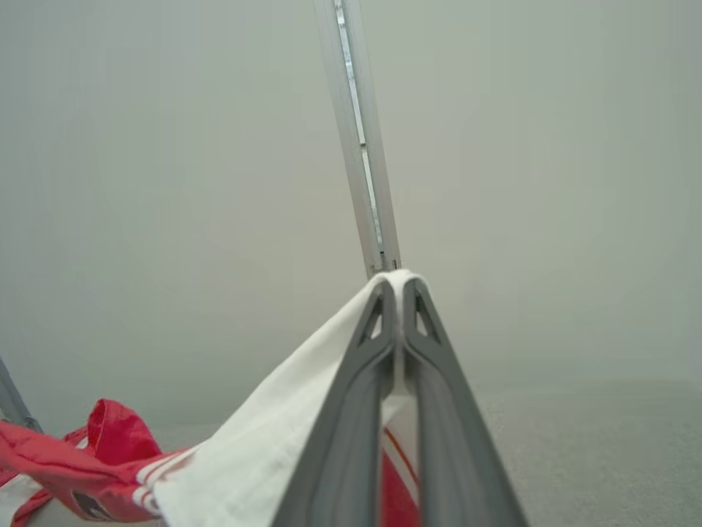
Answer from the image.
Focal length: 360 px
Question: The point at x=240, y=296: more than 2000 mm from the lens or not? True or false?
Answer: false

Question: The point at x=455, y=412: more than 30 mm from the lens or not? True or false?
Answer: true

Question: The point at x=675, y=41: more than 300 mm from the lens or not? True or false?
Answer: true

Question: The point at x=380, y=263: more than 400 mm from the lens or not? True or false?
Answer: true

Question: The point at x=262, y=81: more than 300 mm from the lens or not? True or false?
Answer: true

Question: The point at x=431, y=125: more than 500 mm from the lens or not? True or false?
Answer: true

